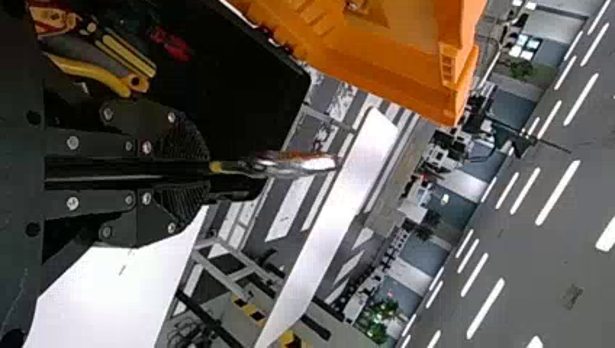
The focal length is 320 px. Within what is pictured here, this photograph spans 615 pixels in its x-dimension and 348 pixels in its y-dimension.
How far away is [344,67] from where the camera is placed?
36.4 centimetres

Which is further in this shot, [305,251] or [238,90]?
[305,251]

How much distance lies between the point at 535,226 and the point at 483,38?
366.0 centimetres

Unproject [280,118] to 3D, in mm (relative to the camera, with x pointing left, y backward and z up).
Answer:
(34, -401, 69)

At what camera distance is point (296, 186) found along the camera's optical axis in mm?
2815

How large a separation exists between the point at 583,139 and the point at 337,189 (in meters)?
6.355

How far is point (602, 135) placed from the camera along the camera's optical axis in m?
4.815

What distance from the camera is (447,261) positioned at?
470.11 inches

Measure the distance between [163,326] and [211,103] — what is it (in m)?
2.170

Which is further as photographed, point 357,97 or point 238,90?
point 357,97

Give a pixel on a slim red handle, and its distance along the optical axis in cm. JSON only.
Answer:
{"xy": [171, 44], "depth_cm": 34.0}

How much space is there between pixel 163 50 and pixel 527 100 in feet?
44.398

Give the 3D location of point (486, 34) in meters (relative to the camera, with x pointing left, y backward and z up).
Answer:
(-3.432, -5.980, 2.662)

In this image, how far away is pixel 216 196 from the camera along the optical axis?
350 millimetres

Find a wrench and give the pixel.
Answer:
(298,166)

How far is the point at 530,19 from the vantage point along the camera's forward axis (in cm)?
1110.8

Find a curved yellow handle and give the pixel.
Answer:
(90,70)

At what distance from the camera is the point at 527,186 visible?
742.7cm

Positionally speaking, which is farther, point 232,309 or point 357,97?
point 357,97

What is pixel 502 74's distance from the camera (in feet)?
37.760
